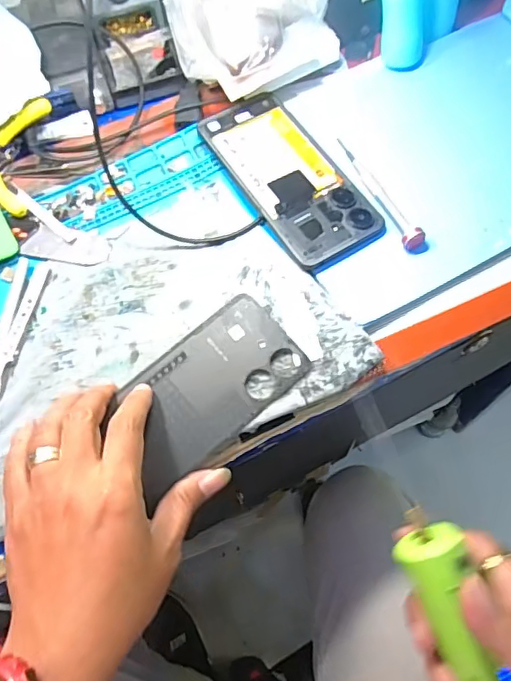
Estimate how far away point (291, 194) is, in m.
0.417
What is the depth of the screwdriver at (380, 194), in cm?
41.7
